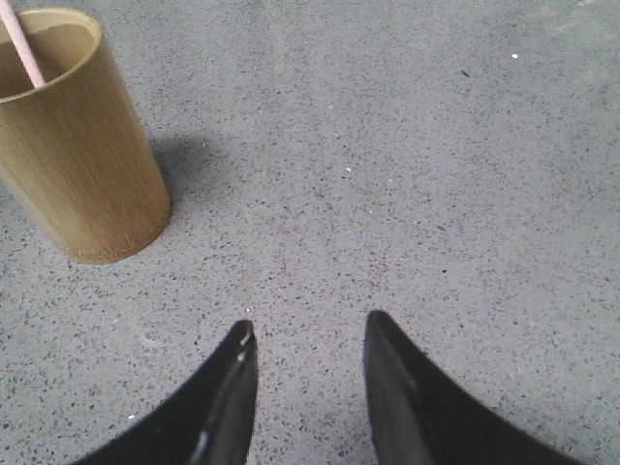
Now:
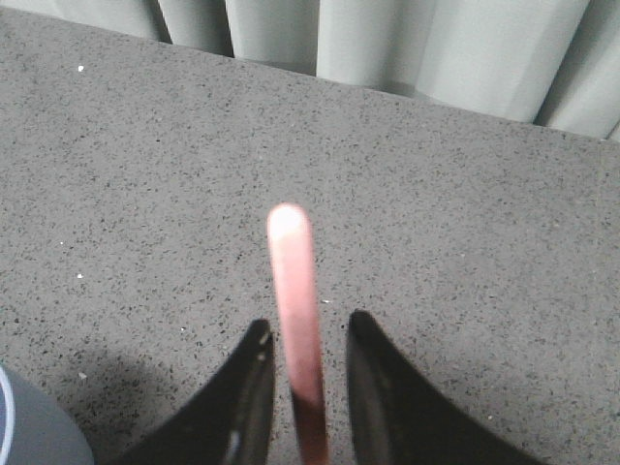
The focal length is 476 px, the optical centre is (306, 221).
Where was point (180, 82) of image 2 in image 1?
out of view
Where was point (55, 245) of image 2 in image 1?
out of view
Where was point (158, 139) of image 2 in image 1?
out of view
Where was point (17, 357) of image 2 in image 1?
out of view
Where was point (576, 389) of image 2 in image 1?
[265, 88]
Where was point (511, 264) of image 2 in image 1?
[226, 44]
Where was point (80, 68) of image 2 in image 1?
out of view
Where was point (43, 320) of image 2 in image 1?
out of view
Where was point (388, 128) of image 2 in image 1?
out of view
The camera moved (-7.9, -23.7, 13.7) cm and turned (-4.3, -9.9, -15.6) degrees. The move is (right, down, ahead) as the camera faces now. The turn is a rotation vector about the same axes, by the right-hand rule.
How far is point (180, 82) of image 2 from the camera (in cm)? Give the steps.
Same point in image 1: out of view, so can't triangulate
Estimated depth ~ 41.8 cm
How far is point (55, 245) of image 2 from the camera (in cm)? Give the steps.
Same point in image 1: out of view, so can't triangulate
Estimated depth ~ 32.6 cm
